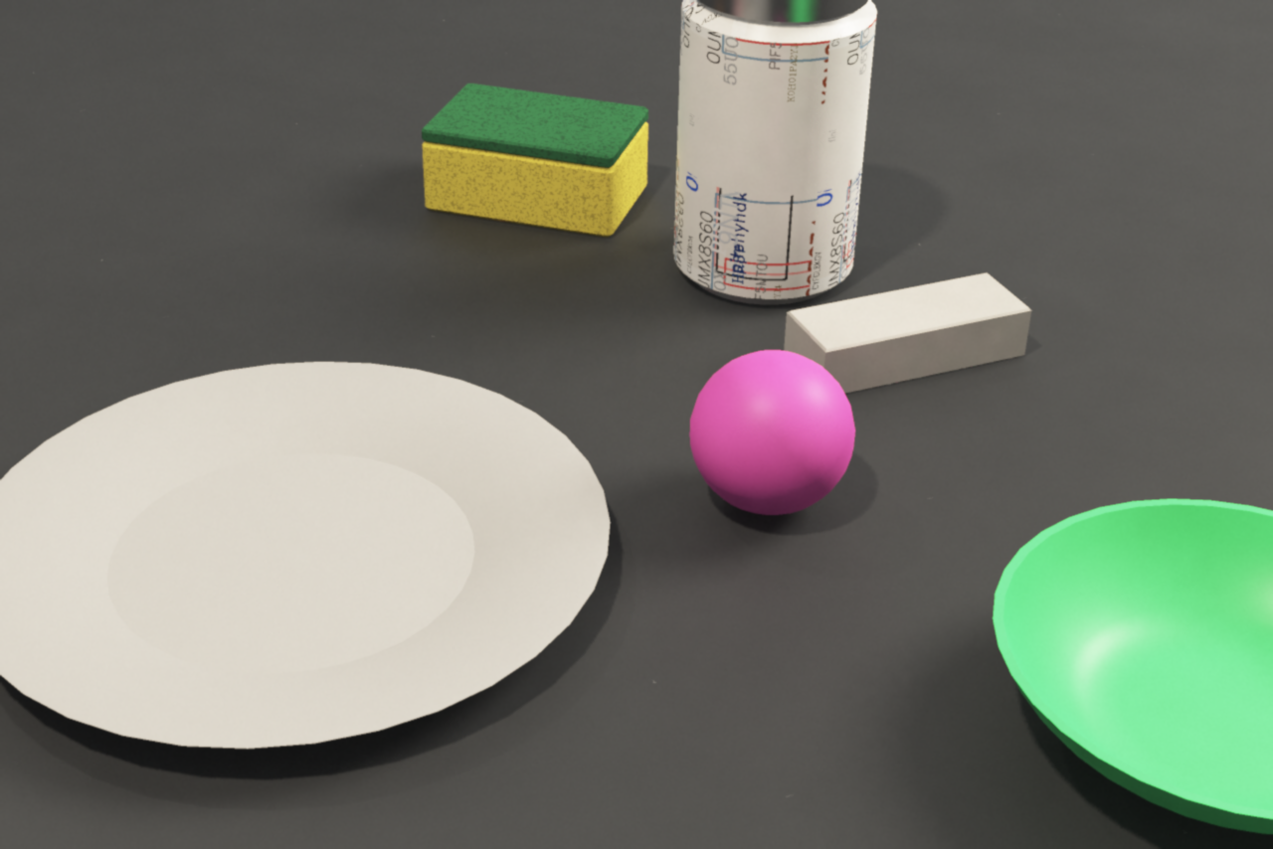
Along the viewing direction, how far away is the block near [911, 332]? -> 695mm.
Do you think the ball near [772, 432] or pixel [443, 148] is closer to the camera? -> The ball near [772, 432].
Work out how far the plate near [291, 554] is from the camera's viewpoint. -> 599mm.
What's the z-distance of the sponge near [536, 159] from the camera? -> 794mm.
Is pixel [166, 636] nearer the camera than pixel [103, 213], or is it the reverse? -> Pixel [166, 636].
